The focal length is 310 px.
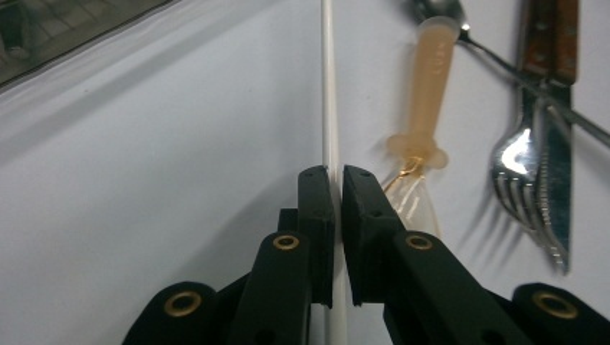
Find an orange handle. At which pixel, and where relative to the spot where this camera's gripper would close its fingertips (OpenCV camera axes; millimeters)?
[428,79], offset (47, -50, 30)

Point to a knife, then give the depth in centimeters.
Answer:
(560, 135), 15.2 centimeters

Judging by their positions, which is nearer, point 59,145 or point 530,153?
point 59,145

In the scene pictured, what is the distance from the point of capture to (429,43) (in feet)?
0.497

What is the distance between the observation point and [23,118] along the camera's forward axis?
0.124 metres

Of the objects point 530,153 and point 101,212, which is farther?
point 530,153

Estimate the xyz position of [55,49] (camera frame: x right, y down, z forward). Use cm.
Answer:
(-10.6, -5.2, 13.2)

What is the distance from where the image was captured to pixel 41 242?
0.107 metres

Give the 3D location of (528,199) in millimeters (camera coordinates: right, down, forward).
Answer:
(99, 12, 137)

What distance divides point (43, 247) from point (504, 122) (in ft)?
0.671

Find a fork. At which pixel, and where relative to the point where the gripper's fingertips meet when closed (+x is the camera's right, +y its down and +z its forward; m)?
[520, 163], offset (0.091, -0.012, 0.031)

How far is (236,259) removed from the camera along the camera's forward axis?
11.4cm

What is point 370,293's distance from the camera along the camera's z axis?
7.2cm

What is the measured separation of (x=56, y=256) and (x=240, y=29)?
0.127 meters

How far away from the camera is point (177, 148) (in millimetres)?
128

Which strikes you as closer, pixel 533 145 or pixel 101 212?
pixel 101 212

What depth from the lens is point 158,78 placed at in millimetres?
141

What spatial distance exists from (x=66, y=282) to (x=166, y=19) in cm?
12.5

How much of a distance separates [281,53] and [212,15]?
0.139 ft

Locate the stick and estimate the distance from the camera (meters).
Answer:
[328,86], 0.144 meters

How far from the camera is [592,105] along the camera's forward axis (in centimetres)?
17.2
